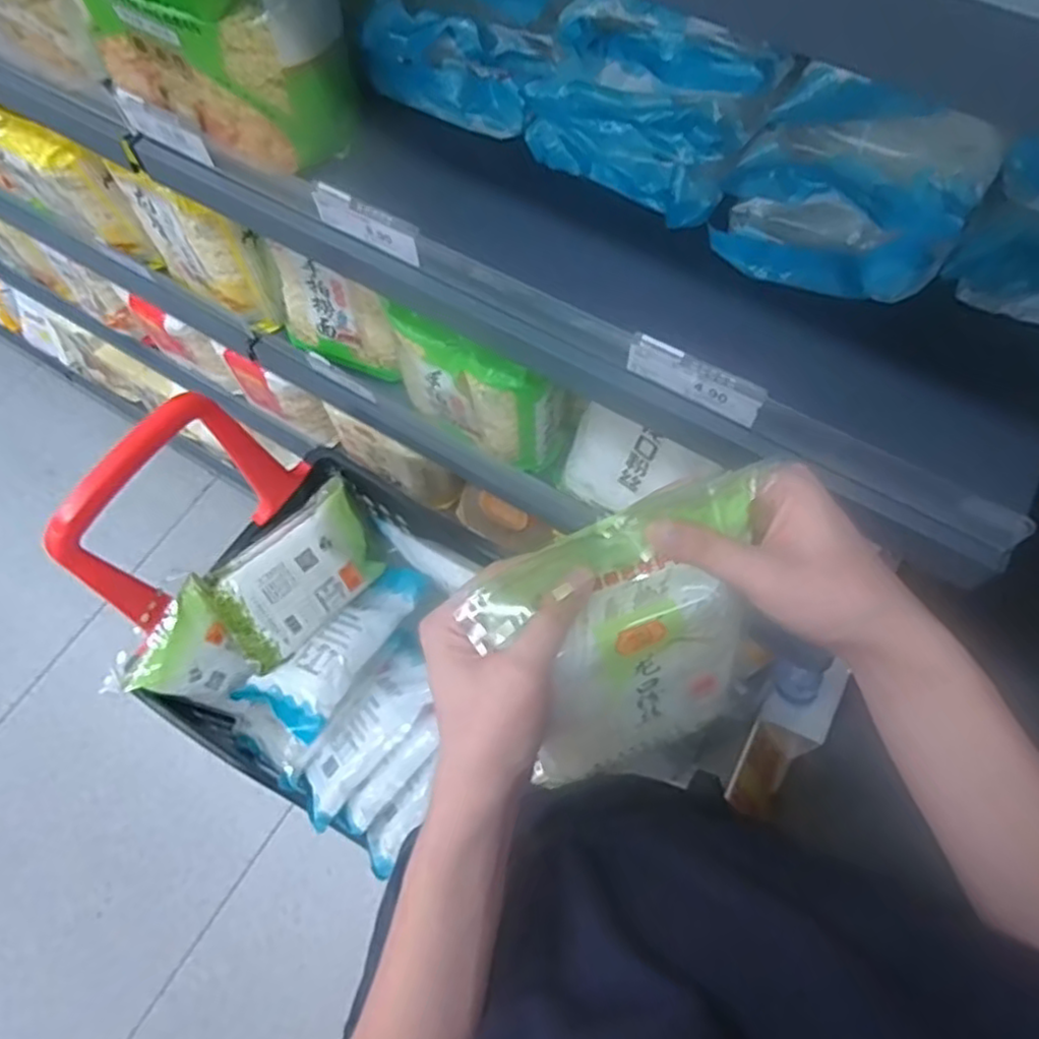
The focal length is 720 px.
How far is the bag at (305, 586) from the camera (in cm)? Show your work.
Edges: (227, 633), (365, 521)
Physical span ≈ 23.9 cm
Span in pixels = √((365 - 227)² + (633 - 521)²) = 178 px
Depth = focal length · physical span / span in pixels = 720 · 23.9 / 178 = 96.7 cm
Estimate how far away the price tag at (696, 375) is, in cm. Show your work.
Edges: (628, 348), (760, 410)
Physical span ≈ 10.5 cm
Span in pixels = √((760 - 628)² + (410 - 348)²) = 146 px
Depth = focal length · physical span / span in pixels = 720 · 10.5 / 146 = 51.8 cm
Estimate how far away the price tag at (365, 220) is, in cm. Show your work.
Edges: (312, 196), (417, 248)
Physical span ≈ 9.6 cm
Span in pixels = √((417 - 312)² + (248 - 196)²) = 117 px
Depth = focal length · physical span / span in pixels = 720 · 9.6 / 117 = 59.1 cm
